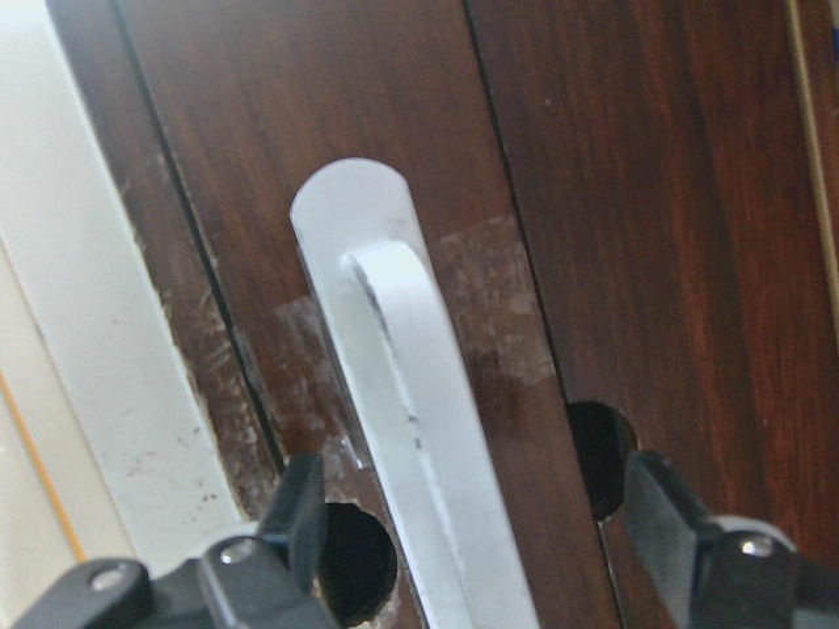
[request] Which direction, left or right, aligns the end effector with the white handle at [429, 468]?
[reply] Left.
